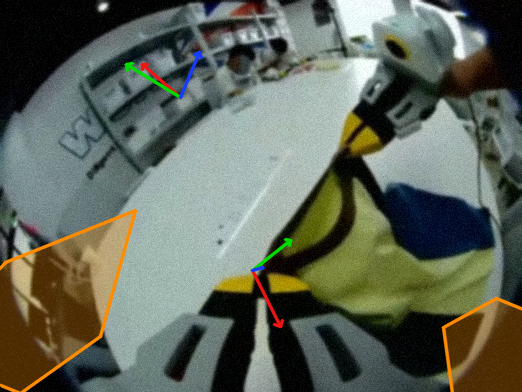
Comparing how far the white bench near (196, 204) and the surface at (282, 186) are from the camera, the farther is the white bench near (196, 204).
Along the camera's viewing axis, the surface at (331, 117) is 0.454m out.
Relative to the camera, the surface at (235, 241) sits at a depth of 0.290m.
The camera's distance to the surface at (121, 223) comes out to 0.493m.
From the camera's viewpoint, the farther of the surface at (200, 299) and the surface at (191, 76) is the surface at (191, 76).
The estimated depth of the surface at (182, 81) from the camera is 2.011m.
